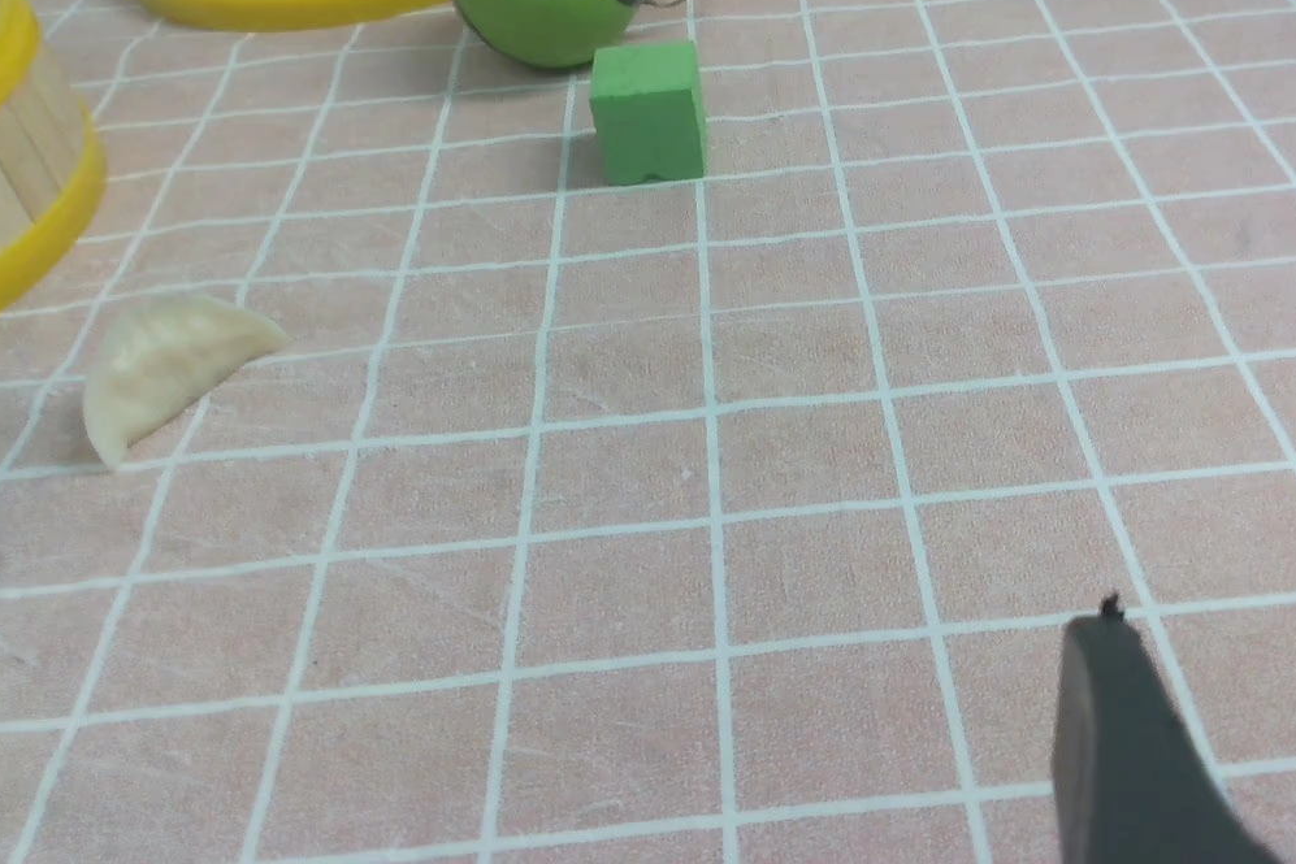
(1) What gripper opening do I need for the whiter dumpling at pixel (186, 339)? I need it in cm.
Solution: 3.0cm
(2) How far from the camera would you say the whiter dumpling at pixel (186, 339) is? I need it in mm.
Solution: 336mm
